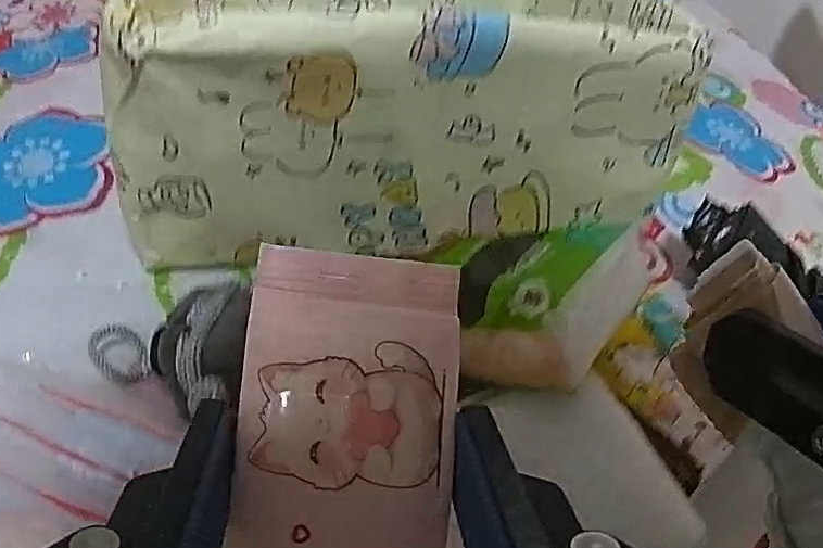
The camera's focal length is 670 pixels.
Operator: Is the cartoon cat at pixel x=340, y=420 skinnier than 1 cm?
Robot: No.
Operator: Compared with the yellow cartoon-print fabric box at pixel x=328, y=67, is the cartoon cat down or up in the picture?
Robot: Down.
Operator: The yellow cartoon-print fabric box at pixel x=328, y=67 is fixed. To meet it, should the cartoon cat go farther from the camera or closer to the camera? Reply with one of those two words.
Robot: Farther.
